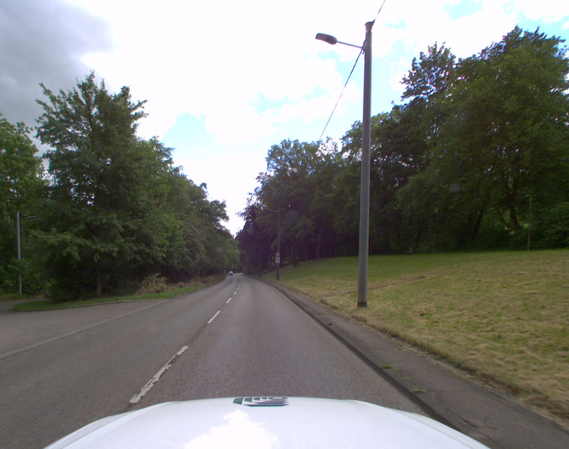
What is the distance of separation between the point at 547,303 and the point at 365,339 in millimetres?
4083

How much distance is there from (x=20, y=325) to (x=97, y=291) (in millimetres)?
10350

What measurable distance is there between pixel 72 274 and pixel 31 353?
14.4 metres

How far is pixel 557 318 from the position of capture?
258 inches

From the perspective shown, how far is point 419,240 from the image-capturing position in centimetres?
4174

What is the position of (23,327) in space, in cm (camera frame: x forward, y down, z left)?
(880, 295, 765)

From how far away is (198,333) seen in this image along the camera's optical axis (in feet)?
25.6

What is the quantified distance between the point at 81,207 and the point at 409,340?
17971 mm

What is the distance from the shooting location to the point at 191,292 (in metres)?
23.9

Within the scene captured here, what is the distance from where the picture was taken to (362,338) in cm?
697

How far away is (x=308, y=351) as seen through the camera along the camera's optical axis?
6.17m

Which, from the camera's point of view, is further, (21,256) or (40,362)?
(21,256)

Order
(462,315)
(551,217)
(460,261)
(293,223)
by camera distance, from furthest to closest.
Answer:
(293,223) > (551,217) > (460,261) > (462,315)

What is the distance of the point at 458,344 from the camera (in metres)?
5.80

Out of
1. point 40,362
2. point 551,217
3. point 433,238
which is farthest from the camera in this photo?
point 433,238

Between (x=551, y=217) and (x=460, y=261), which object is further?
(x=551, y=217)

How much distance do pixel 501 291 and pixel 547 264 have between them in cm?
482

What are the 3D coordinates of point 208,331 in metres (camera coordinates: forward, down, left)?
(8.15, 2.72, 1.99)

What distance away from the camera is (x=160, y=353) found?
599cm

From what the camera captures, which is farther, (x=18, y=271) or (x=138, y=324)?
(x=18, y=271)

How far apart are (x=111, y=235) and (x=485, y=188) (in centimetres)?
2365

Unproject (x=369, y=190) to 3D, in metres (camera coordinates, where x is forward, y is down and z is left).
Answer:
(11.28, -1.01, -2.68)

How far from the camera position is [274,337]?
7509 millimetres
